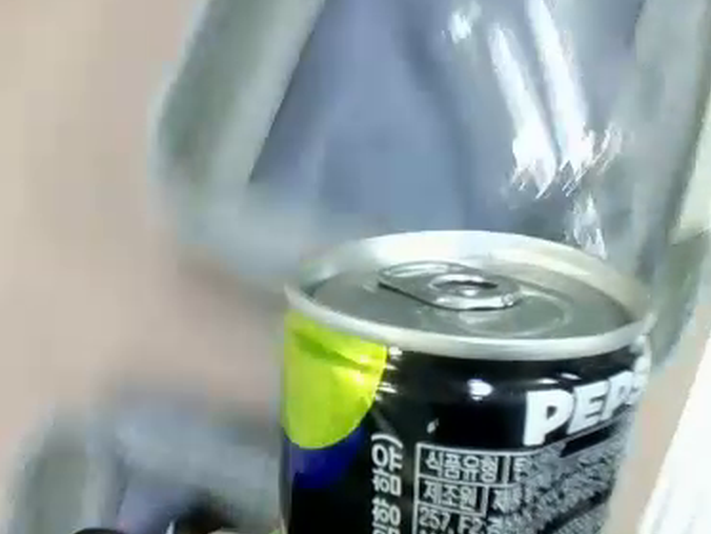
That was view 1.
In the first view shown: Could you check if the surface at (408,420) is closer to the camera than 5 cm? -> No
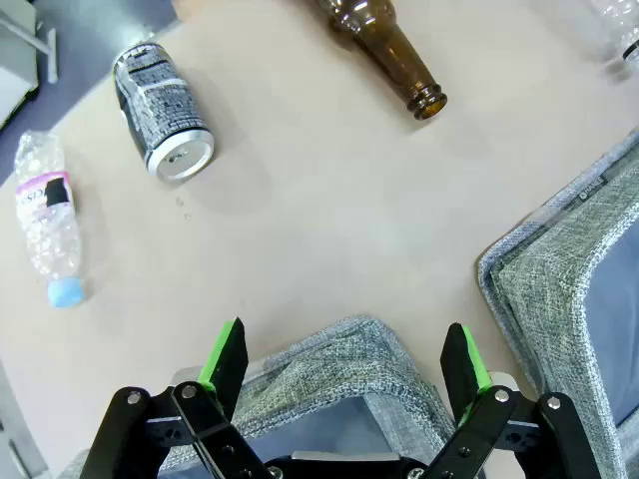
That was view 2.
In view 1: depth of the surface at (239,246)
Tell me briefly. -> Somewhere near 29.8 cm.
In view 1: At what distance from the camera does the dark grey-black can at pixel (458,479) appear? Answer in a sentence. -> The dark grey-black can at pixel (458,479) sits about 8.2 cm away.
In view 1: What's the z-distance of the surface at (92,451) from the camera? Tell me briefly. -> Roughly 30.2 cm from the viewpoint.
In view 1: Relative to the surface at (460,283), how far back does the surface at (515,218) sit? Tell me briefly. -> Around 23.4 cm, I think.
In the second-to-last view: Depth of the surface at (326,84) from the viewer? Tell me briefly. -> Looks like 33.8 cm.
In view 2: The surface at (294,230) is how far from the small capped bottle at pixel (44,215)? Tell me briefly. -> About 21.1 cm, straight-line.
